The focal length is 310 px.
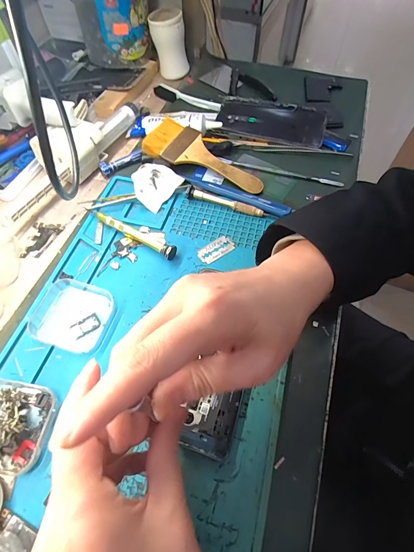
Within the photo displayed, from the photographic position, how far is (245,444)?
23.8 centimetres

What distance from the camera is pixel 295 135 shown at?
42.3cm

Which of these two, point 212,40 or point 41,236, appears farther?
point 212,40

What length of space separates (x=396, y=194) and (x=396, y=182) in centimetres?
2.7

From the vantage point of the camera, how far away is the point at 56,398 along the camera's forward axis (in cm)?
25.6

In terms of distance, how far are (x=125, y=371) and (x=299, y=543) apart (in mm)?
192

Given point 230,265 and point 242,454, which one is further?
point 230,265

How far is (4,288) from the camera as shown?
31.7 cm

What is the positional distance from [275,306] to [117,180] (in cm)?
30.5

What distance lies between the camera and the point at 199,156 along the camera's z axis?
0.394 m

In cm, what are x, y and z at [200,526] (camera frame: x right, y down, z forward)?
(-0.5, 17.4, 21.2)

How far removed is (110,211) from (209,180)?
13.2 cm

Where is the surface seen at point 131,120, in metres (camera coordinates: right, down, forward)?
(-0.106, -0.219, 0.431)

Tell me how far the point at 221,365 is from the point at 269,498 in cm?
13.0

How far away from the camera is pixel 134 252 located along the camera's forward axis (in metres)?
0.335

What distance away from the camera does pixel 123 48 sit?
0.482 m

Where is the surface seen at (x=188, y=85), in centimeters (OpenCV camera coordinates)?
(-3.2, -32.6, 52.5)

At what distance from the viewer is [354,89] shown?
1.629 ft

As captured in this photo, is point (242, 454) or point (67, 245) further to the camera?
point (67, 245)

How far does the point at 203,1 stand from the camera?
1.529 feet

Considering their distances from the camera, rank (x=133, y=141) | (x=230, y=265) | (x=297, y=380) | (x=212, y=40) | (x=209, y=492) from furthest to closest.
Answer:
1. (x=212, y=40)
2. (x=133, y=141)
3. (x=230, y=265)
4. (x=297, y=380)
5. (x=209, y=492)

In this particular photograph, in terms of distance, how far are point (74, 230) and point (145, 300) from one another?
0.131m

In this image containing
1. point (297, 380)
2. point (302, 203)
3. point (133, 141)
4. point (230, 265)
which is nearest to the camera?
point (297, 380)
